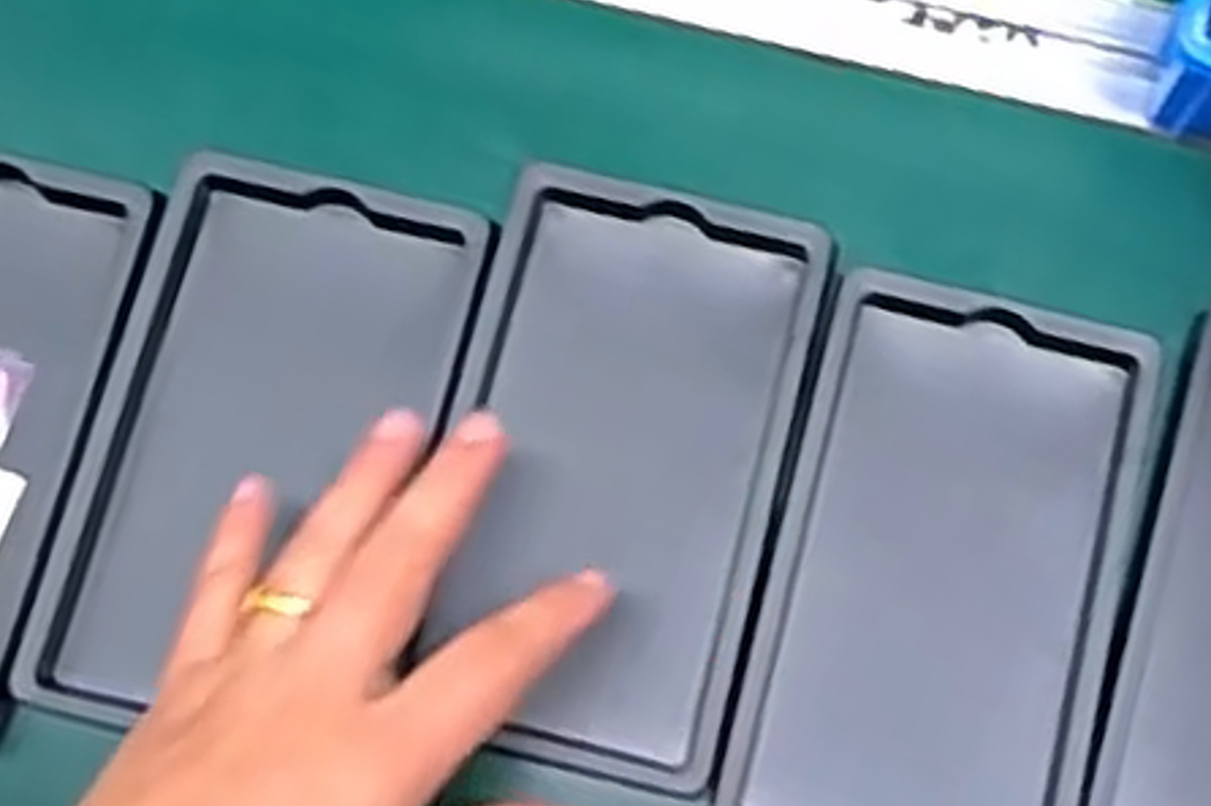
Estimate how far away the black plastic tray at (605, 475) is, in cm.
46.4
